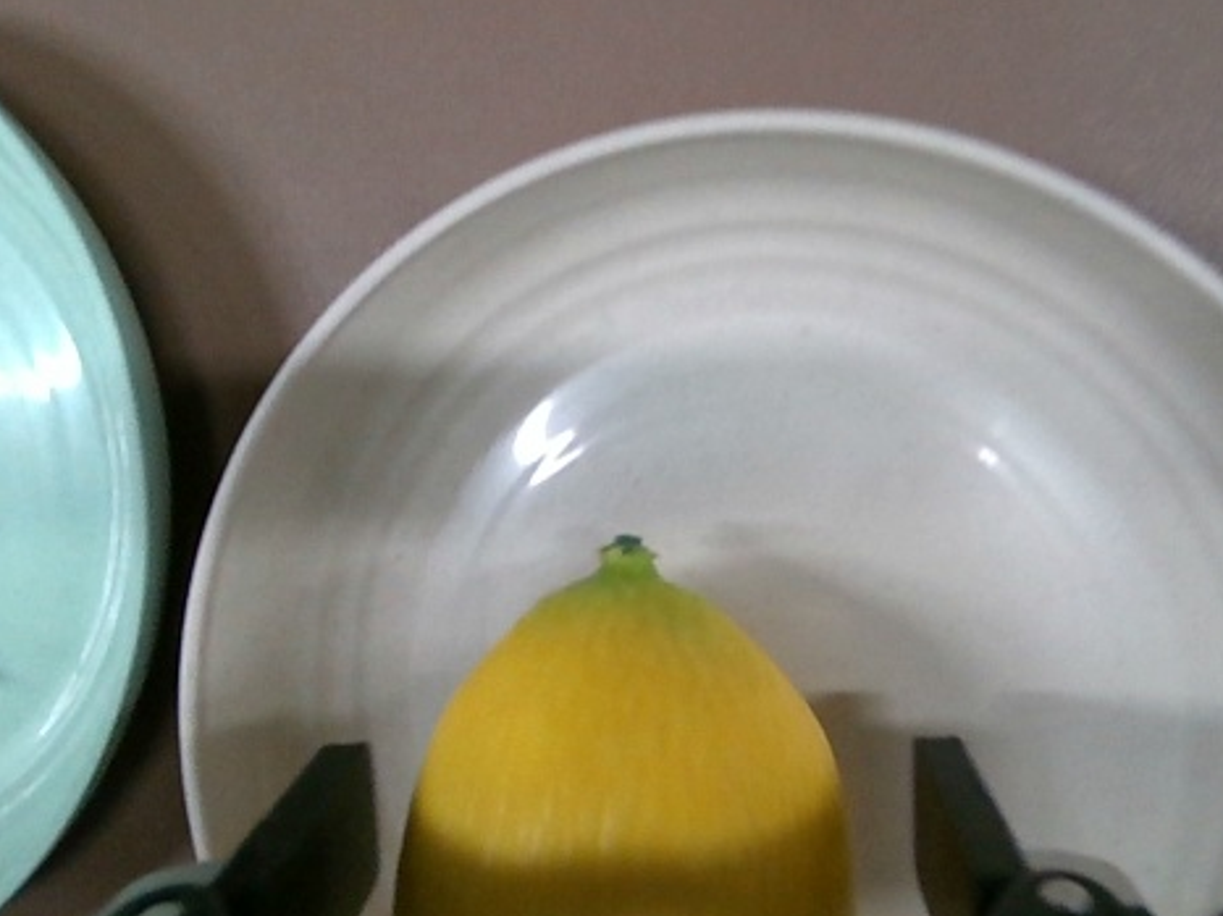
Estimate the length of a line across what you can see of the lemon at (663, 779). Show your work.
True size ≈ 5.6 cm
Edges: (418, 779), (838, 779)
Apparent size = 838 - 418 = 420 px
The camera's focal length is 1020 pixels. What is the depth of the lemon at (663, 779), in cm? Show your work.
Depth = focal length · true size / apparent size = 1020 · 5.6 / 420 = 13.6 cm
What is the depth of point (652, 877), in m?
0.12
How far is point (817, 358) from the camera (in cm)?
17.1
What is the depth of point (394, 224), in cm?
19.5
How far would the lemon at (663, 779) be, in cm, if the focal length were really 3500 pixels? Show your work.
Depth = focal length · true size / apparent size = 3500 · 5.6 / 420 = 46.7 cm
